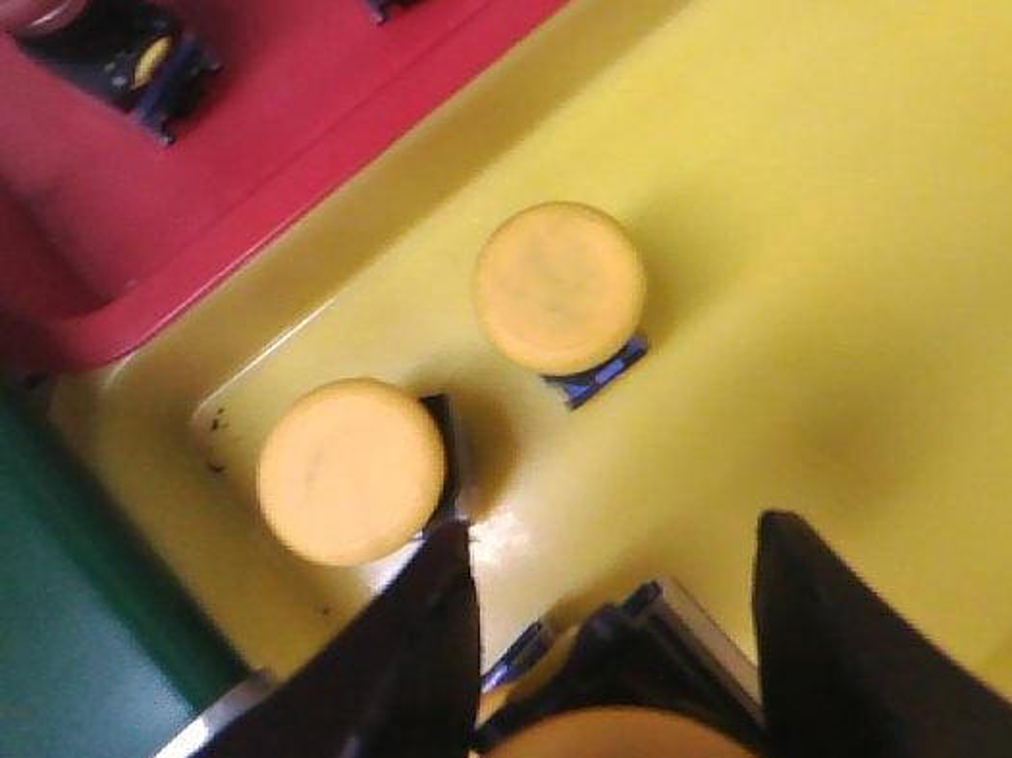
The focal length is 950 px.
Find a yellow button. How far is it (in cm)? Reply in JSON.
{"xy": [353, 460], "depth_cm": 19.8}
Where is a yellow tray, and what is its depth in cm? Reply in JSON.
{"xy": [906, 137], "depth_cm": 28.6}
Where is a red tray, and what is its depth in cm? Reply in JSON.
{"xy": [122, 228], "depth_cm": 28.2}
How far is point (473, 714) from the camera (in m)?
0.109
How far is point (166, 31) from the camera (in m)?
0.252
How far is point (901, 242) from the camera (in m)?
0.281
